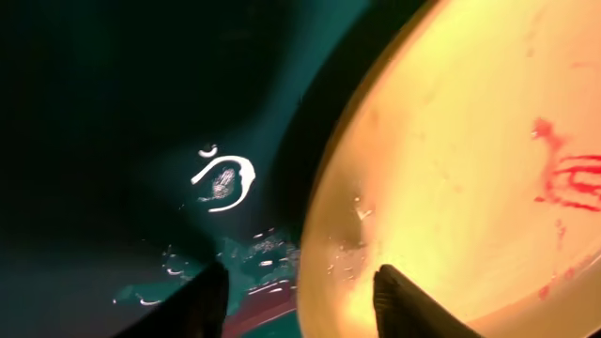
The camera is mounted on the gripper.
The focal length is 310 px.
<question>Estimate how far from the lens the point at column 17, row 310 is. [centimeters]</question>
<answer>8.5 centimeters</answer>
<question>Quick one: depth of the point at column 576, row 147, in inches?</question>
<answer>4.4 inches</answer>
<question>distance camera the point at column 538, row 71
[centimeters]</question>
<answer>8.7 centimeters</answer>
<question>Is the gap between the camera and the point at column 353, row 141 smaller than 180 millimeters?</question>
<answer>yes</answer>
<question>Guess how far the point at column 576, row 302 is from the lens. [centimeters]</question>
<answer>15.8 centimeters</answer>
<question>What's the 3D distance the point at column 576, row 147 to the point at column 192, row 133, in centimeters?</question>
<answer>13.3 centimeters</answer>
